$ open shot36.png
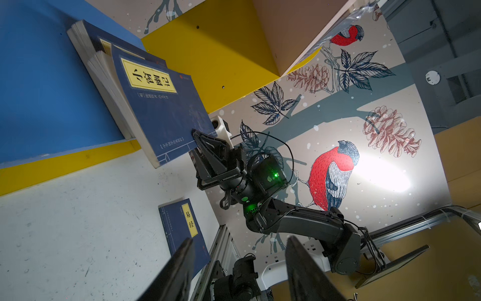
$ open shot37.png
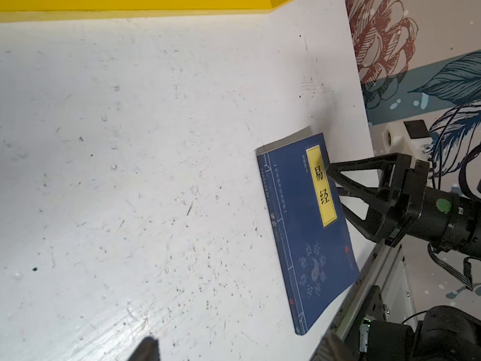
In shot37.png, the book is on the right.
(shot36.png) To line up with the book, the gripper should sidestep left.
